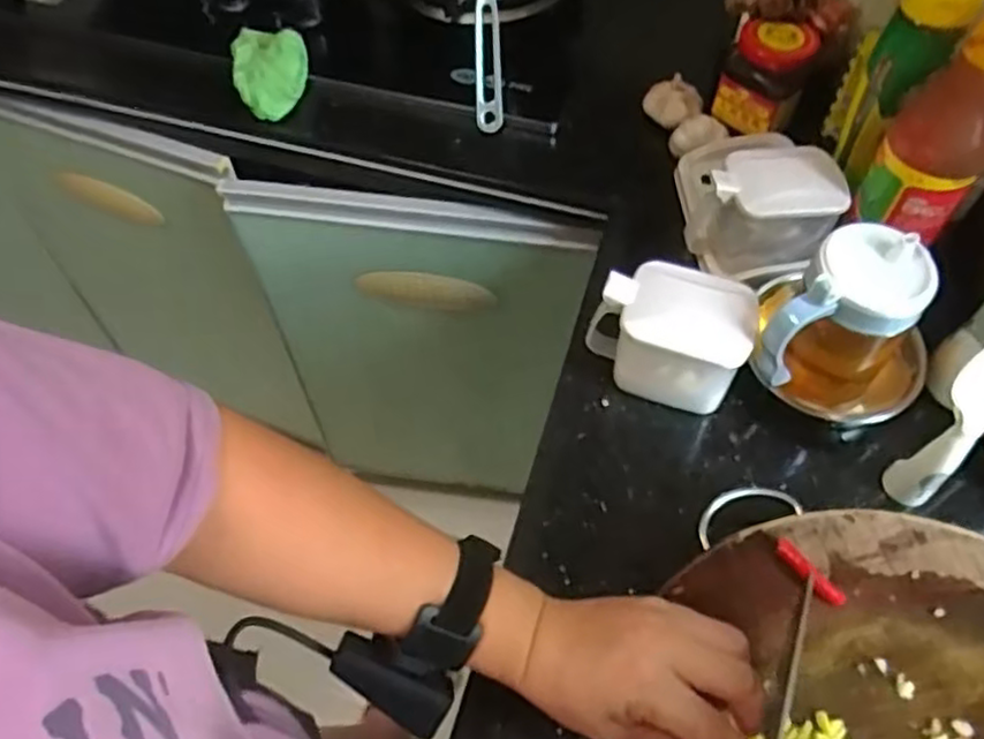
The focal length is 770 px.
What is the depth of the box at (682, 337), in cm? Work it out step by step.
Opposite edges: (597, 309), (748, 359)
Physical size ≈ 12.0 cm
Size in pixels = √((748 − 597)² + (359 − 309)²) = 159 px
Distance = focal length × physical size ÷ size in pixels = 770 × 12.0 ÷ 159 = 58.1 cm
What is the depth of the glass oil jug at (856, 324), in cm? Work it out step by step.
Opposite edges: (847, 223), (846, 428)
Physical size ≈ 14.6 cm
Size in pixels = √((847 − 846)² + (428 − 223)²) = 205 px
Distance = focal length × physical size ÷ size in pixels = 770 × 14.6 ÷ 205 = 54.8 cm
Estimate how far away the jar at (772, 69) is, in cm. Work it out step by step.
Opposite edges: (788, 20), (739, 134)
Physical size ≈ 11.8 cm
Size in pixels = √((788 − 739)² + (134 − 20)²) = 124 px
Distance = focal length × physical size ÷ size in pixels = 770 × 11.8 ÷ 124 = 73.3 cm
